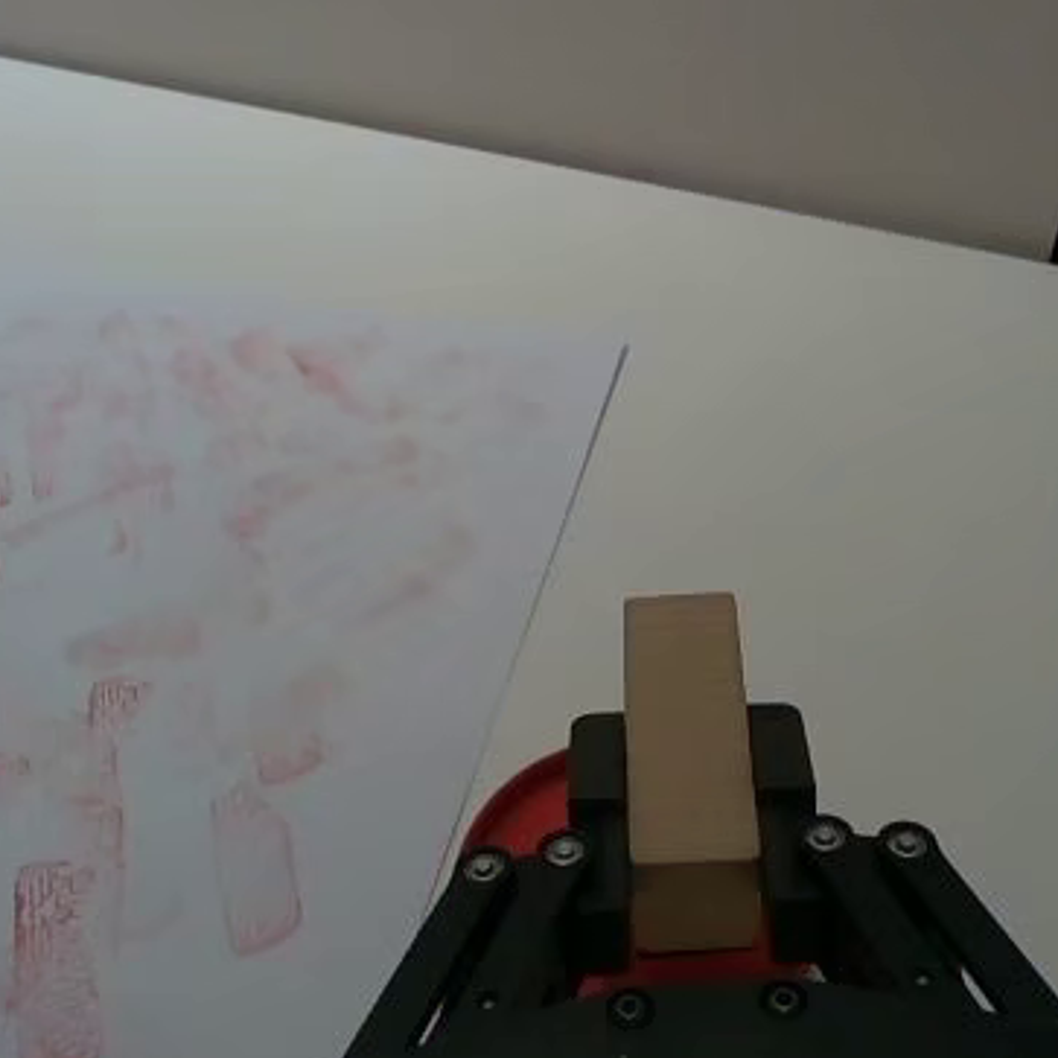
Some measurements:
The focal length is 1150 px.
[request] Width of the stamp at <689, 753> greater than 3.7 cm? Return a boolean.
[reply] false
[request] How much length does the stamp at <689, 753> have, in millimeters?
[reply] 49 mm
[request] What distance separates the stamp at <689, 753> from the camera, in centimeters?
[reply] 15.6 cm
